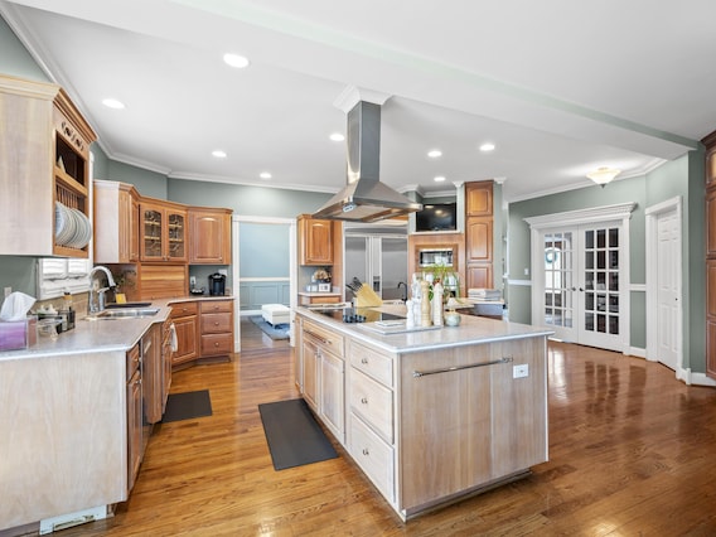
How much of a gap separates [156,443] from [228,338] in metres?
2.45

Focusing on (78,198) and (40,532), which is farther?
(78,198)

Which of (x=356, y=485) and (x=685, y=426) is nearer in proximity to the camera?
(x=356, y=485)

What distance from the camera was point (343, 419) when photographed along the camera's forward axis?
2.45 meters

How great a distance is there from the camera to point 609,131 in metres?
3.32

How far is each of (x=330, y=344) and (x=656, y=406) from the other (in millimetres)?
3111

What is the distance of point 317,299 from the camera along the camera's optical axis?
579 cm

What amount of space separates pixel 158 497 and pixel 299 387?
1.58 metres

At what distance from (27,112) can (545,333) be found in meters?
3.03

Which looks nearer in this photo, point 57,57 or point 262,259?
point 57,57

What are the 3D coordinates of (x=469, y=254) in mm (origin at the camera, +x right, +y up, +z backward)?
(1739, 227, -5726)

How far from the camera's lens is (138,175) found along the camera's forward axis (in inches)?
193

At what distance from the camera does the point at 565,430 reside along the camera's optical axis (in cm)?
287

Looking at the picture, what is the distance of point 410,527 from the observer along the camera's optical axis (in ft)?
5.95

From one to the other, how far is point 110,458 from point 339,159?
3.83 m

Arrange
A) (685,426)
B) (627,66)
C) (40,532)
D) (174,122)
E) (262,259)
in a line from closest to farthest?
(40,532) → (627,66) → (685,426) → (174,122) → (262,259)

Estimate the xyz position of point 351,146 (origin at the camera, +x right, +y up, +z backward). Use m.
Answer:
(-0.06, 1.01, -3.06)

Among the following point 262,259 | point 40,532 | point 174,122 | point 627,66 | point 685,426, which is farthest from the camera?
point 262,259

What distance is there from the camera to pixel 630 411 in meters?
3.25

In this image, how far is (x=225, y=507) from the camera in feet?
6.57

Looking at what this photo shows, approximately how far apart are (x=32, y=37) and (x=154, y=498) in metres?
2.82

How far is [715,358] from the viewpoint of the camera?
12.2 feet

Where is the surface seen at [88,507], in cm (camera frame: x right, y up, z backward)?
(-134, -119, -186)
